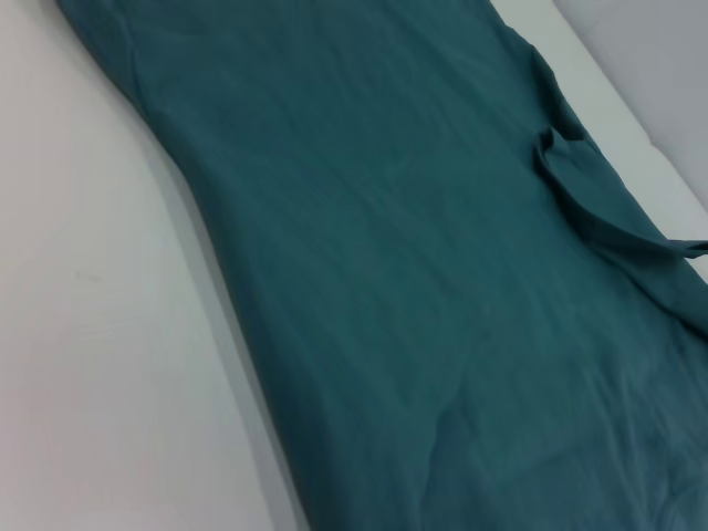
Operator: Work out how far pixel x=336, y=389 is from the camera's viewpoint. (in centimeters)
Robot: About 24.3 cm.
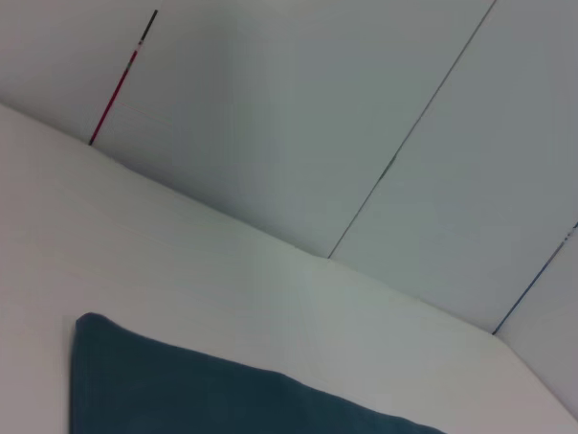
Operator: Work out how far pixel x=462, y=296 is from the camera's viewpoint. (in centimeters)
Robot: About 103.7 cm.
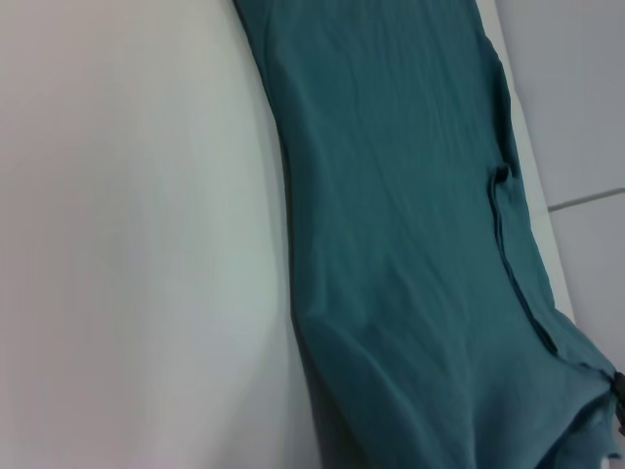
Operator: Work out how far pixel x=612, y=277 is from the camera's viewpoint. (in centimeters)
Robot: About 80.9 cm.
